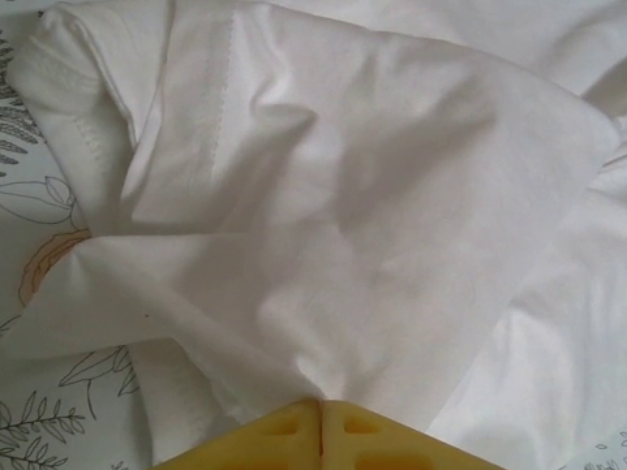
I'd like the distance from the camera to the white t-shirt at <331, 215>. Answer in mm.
Around 142mm.
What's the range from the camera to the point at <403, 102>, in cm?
Roughly 16.8cm from the viewpoint.
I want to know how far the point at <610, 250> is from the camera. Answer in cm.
22.0cm, roughly.
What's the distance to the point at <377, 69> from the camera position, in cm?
Roughly 17.4cm from the viewpoint.
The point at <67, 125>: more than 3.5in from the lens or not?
Yes.
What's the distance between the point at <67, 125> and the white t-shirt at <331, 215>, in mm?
Straight line: 102mm.
